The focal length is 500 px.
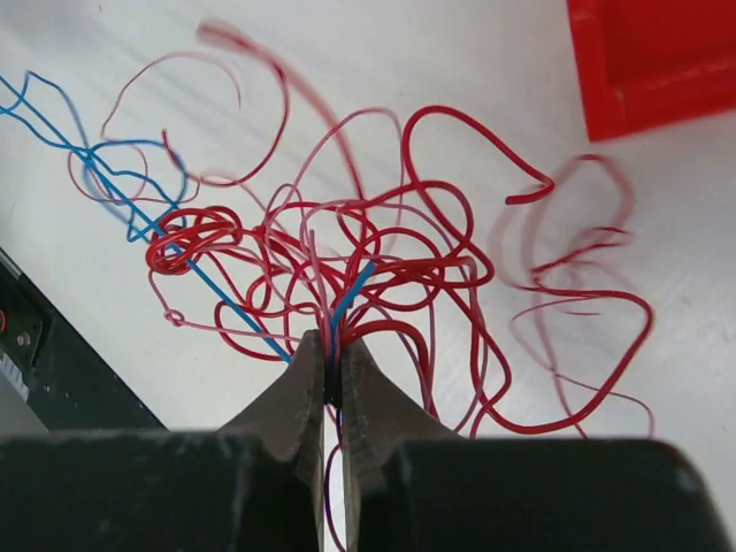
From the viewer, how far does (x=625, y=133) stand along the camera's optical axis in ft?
0.748

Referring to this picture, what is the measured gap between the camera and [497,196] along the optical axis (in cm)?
28.2

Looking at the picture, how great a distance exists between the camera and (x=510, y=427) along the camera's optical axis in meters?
0.297

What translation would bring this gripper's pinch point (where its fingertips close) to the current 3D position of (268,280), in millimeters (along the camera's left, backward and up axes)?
(62, -206, 16)

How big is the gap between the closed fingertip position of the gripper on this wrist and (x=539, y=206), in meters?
0.172

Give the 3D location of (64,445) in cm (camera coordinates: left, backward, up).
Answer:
(2.0, -3.1, -1.1)

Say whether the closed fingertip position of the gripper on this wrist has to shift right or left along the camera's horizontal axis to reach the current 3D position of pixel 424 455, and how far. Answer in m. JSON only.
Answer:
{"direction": "right", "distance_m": 0.016}

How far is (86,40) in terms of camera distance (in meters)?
0.399

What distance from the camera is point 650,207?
25.3 centimetres

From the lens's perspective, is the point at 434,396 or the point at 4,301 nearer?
the point at 434,396

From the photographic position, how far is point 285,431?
0.075 meters

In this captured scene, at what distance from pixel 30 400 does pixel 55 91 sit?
33.1 centimetres

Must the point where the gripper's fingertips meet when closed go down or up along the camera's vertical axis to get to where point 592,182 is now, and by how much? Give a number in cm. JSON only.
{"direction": "up", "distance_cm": 6.7}

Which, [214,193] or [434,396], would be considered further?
[214,193]

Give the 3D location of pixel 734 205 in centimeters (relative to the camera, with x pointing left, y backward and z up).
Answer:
(-17.0, -24.0, 3.3)

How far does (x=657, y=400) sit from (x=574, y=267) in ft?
0.264

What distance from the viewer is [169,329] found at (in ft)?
1.329

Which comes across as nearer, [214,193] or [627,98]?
[627,98]

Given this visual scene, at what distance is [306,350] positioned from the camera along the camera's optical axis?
0.122 meters

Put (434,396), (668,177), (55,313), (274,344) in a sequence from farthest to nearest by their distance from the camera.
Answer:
(55,313) → (274,344) → (434,396) → (668,177)

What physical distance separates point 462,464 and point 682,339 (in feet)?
0.888

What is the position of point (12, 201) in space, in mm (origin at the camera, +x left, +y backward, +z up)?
(365, -478, 76)

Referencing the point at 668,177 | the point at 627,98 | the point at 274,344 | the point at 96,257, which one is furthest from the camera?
the point at 96,257

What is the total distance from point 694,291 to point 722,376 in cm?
4.4

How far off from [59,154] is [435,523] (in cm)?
51.6

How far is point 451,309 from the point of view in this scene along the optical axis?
0.302 m

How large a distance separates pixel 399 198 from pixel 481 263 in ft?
0.208
